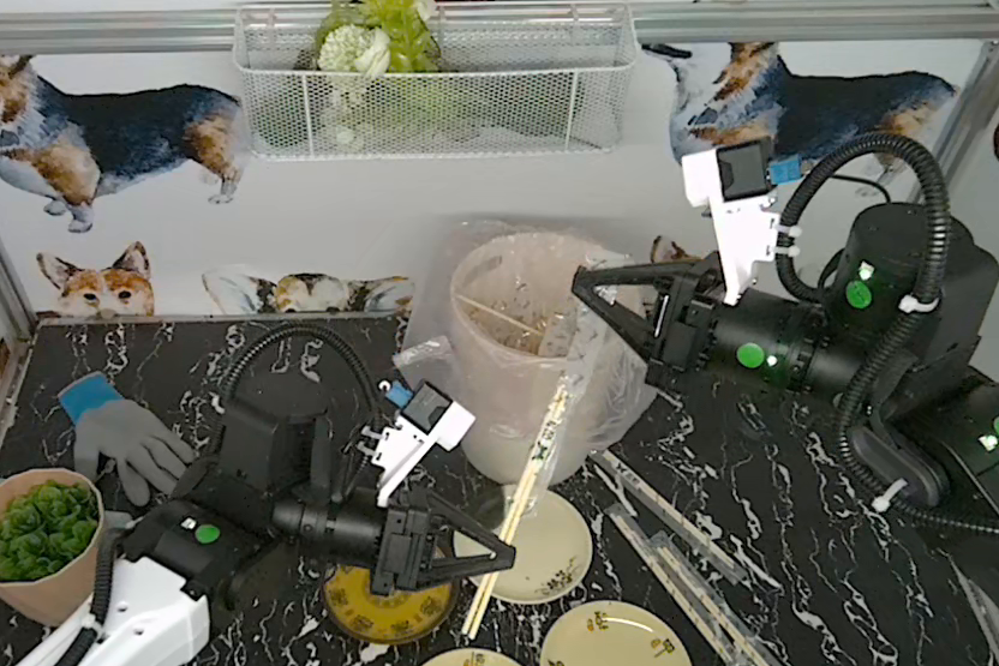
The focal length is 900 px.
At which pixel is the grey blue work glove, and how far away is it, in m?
(103, 425), 1.137 m
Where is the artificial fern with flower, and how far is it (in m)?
(381, 63), 0.831 m
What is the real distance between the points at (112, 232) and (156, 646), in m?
0.788
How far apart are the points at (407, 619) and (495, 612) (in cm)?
9.5
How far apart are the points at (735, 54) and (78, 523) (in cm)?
87.6
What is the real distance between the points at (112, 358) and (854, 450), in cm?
97.1
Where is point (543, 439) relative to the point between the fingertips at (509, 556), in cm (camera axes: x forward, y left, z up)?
-0.9, -2.3, 8.6
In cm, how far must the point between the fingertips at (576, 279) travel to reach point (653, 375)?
9.4
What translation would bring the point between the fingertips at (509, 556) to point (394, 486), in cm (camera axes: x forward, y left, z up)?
-3.0, 8.4, 5.4
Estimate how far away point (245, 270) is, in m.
1.256
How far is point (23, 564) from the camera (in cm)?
87.6
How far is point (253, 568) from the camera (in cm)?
57.1
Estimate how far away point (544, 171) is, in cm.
112.9
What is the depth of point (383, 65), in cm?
83.2
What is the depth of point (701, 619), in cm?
94.6
